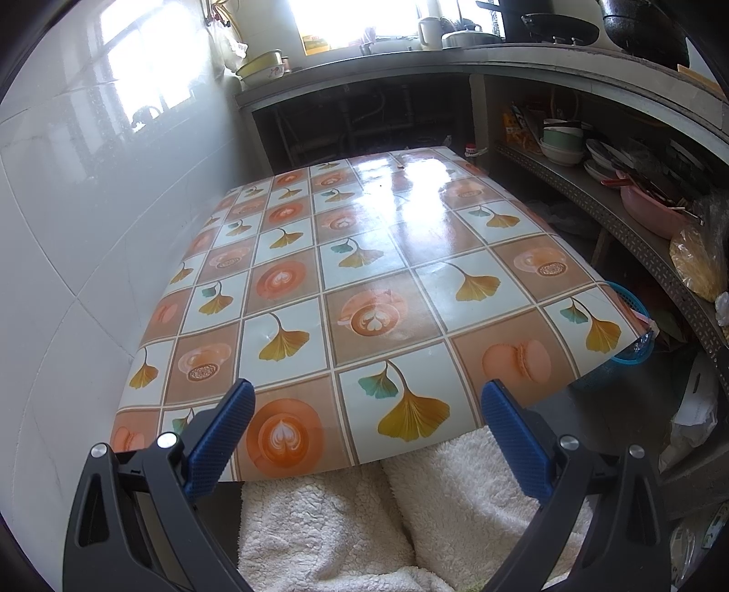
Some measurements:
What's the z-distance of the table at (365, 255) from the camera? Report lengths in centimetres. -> I'd estimate 34 centimetres.
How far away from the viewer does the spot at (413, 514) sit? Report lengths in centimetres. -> It's roughly 17 centimetres from the lens.
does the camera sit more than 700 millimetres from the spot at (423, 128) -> yes
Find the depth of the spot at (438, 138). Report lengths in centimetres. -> I'd say 132 centimetres.
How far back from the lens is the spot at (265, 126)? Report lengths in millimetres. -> I'd say 1182 millimetres.
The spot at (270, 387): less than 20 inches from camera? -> yes
